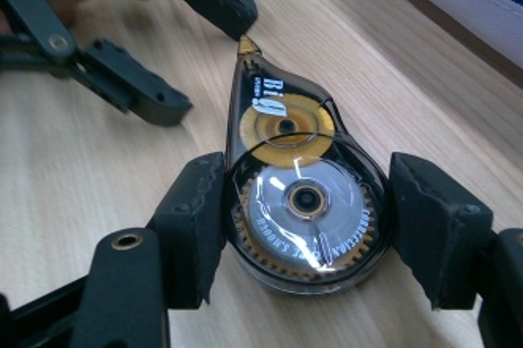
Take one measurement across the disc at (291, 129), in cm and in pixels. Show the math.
Actual size ≈ 2.6 cm
Endpoints: (246, 148), (328, 115)
Apparent size = √((328 - 246)² + (148 - 115)²) = 88 px
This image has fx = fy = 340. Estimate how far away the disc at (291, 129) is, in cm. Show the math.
Distance = focal length · actual size / apparent size = 340 · 2.6 / 88 = 10.0 cm
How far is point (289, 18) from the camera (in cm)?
17.4
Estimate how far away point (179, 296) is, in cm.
7.0
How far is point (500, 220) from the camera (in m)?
0.107
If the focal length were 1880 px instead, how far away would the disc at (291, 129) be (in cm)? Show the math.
Distance = focal length · actual size / apparent size = 1880 · 2.6 / 88 = 55.5 cm
